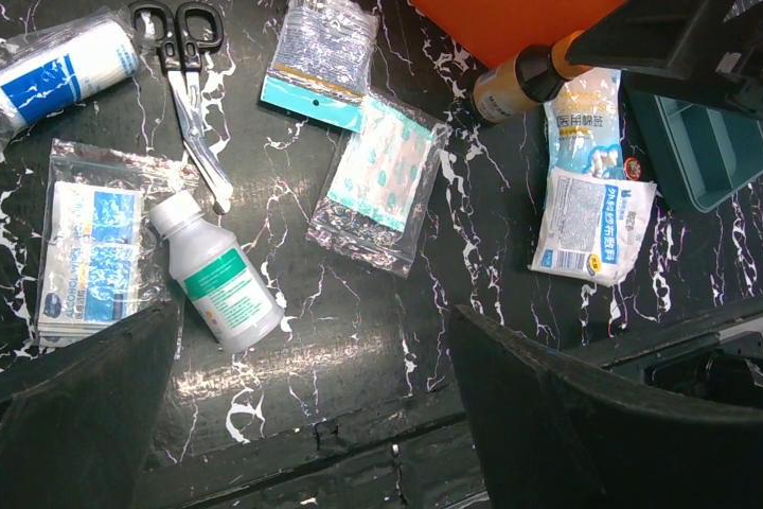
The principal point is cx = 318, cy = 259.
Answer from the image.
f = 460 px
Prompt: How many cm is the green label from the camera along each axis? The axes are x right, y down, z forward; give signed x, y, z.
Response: (-5.3, 0.4, 26.9)

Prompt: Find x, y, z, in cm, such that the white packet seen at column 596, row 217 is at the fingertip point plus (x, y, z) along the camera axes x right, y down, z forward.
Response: (25.0, -5.4, 25.5)

